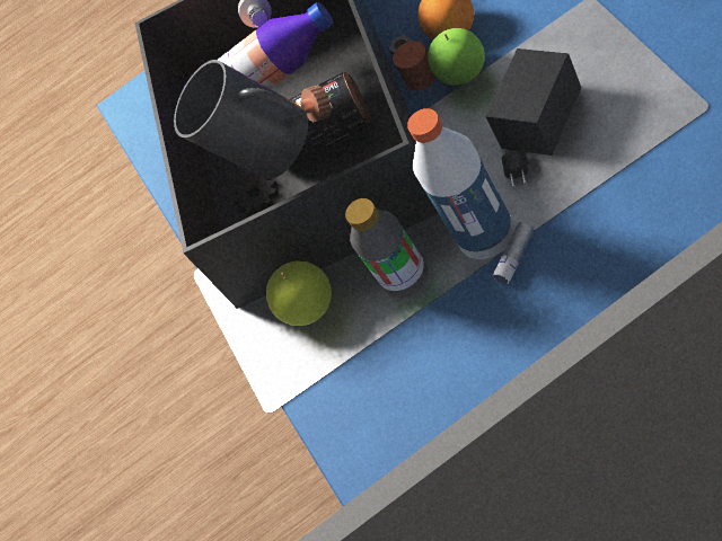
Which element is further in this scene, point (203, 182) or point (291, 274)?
point (203, 182)

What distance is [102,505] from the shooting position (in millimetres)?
2322

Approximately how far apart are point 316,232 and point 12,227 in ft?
5.652

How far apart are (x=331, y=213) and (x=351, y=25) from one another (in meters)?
0.350

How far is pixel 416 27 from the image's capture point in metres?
1.478

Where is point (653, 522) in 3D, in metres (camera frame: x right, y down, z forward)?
(0.255, 0.220, 1.052)

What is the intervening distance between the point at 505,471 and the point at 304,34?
681 mm

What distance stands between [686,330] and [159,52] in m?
0.878

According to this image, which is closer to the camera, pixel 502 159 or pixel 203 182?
pixel 502 159

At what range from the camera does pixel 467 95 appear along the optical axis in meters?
1.387

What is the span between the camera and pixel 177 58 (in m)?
1.546

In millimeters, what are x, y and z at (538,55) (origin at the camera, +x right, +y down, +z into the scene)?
(190, -230, 1297)

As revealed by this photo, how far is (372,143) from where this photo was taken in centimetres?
140.1

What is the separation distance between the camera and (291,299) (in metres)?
1.257

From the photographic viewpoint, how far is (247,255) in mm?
1290

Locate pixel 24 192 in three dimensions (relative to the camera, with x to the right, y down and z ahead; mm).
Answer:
(-792, -184, 2885)

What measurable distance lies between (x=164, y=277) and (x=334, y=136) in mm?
1244

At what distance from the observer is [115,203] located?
2743mm

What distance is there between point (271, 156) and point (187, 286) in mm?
1294

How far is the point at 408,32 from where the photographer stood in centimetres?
147.9
